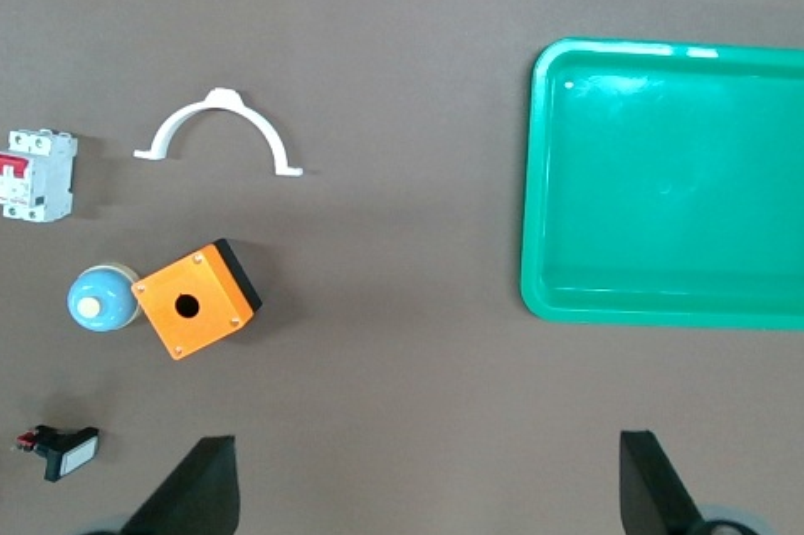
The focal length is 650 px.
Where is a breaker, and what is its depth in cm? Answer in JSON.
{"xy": [27, 184], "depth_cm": 54.9}
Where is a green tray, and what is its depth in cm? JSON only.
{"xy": [705, 175], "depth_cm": 62.8}
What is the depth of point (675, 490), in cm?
12.0
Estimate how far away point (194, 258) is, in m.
0.569
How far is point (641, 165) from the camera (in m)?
0.625
